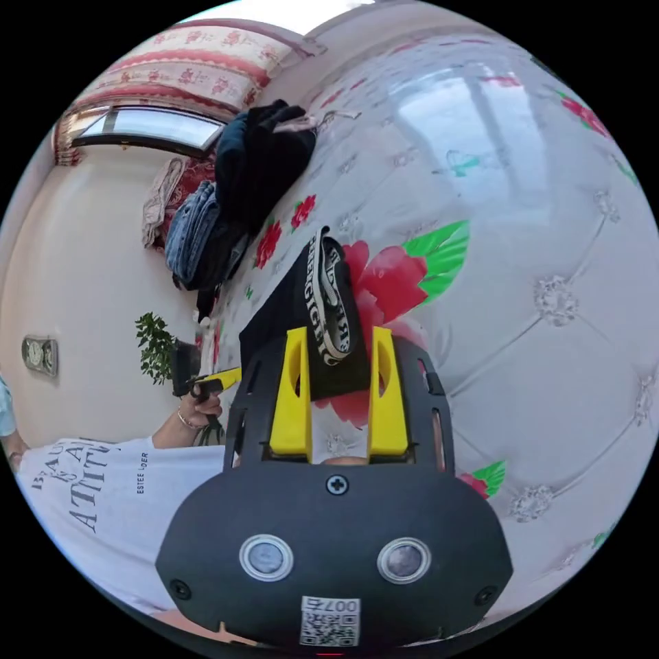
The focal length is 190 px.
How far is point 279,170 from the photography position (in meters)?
0.427

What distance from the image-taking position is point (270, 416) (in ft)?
0.231

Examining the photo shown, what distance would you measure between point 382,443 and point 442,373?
111mm

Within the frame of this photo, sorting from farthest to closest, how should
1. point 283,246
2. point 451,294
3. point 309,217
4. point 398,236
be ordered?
1. point 283,246
2. point 309,217
3. point 398,236
4. point 451,294

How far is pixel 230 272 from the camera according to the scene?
79.9 centimetres

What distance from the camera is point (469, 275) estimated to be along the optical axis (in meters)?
0.134

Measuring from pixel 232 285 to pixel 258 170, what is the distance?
0.493m

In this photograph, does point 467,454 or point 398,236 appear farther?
point 398,236

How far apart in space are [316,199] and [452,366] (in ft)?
1.309

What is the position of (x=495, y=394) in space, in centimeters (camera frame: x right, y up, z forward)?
(12.3, -4.4, 10.8)

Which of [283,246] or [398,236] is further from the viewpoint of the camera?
[283,246]

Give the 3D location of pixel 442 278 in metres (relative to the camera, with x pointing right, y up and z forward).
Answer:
(0.102, 0.052, 0.153)

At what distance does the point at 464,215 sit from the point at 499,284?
0.261ft

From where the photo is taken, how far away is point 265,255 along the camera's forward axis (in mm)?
509

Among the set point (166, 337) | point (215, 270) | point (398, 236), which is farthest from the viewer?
point (166, 337)

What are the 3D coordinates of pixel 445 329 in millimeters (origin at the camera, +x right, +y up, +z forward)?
(98, 5, 146)

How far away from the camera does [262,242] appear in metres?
0.555

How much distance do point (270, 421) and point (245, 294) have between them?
60.2 centimetres

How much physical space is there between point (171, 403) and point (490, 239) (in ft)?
6.336

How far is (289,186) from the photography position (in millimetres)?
485

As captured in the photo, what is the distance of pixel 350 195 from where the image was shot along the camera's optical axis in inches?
10.64

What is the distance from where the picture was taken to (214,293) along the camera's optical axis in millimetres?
1124

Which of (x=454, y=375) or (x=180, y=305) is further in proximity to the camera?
(x=180, y=305)
